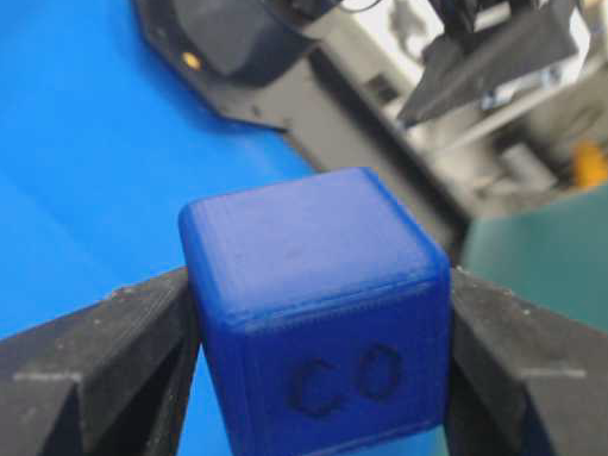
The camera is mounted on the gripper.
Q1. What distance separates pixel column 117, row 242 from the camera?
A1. 51.2 centimetres

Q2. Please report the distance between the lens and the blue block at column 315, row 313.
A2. 11.9 centimetres

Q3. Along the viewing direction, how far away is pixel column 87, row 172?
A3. 51.8 centimetres

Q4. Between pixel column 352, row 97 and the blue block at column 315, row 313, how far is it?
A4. 70.1 centimetres

